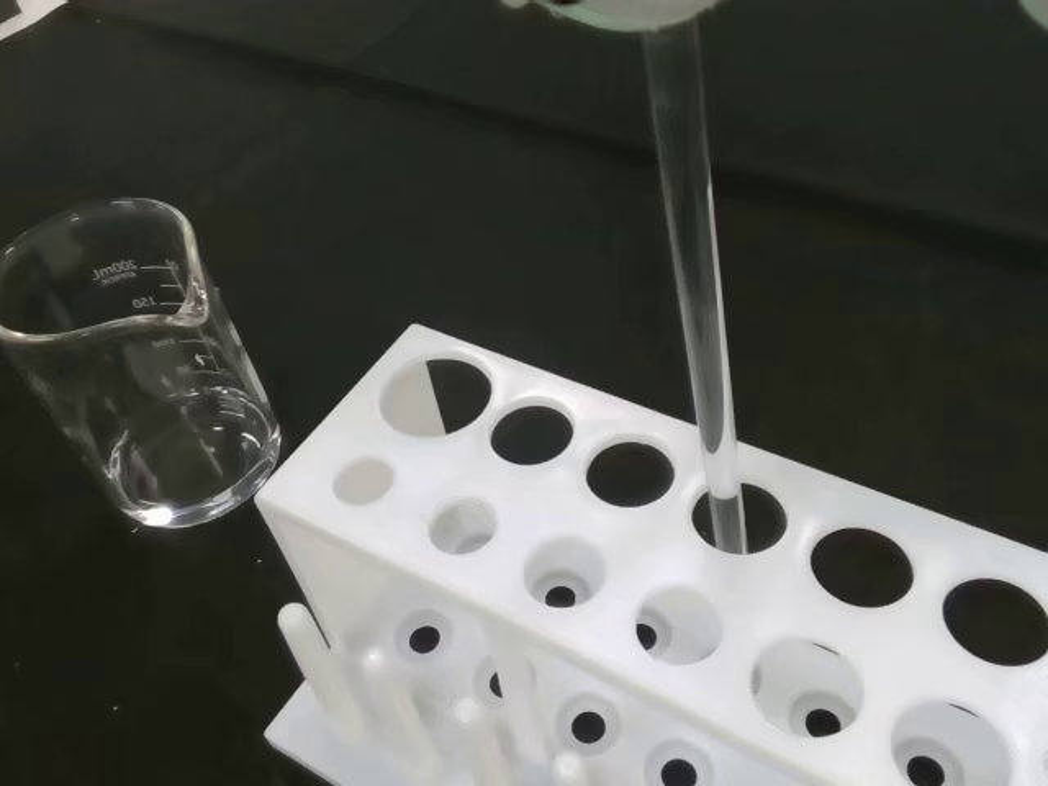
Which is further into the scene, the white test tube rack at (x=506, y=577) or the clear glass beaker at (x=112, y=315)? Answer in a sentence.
That's the clear glass beaker.
